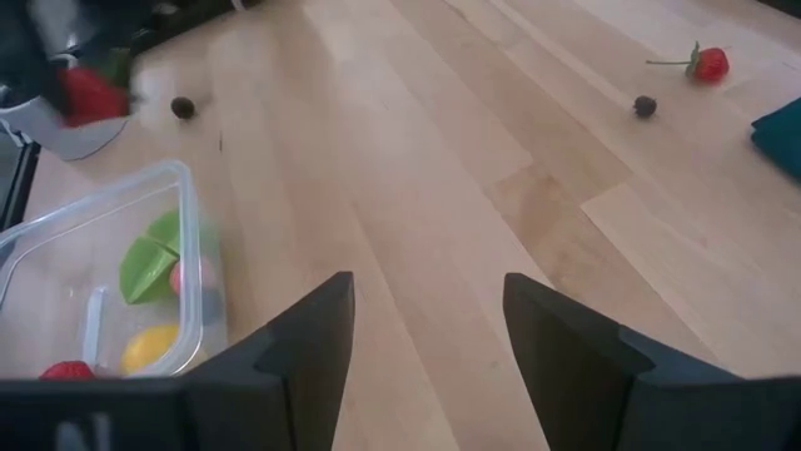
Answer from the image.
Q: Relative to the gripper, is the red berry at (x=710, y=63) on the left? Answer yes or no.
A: no
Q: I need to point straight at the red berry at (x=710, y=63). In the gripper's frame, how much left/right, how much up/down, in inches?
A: Move the gripper 8.7 inches to the right and 2.5 inches up.
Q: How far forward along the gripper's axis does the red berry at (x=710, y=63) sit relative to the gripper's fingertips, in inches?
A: Something like 9.0 inches.
